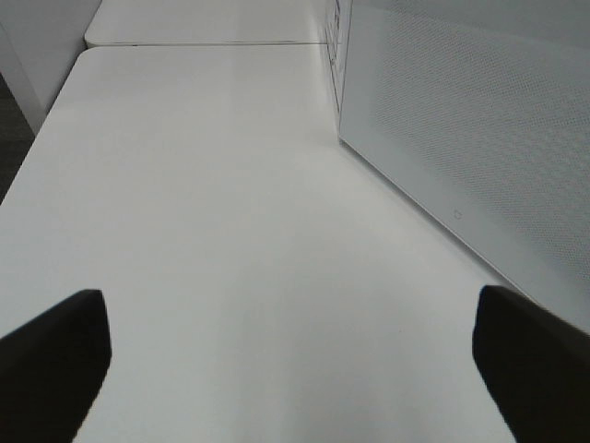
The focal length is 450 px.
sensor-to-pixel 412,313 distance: 39.9 cm
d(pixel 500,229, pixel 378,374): 15.8 cm
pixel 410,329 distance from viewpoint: 38.9 cm
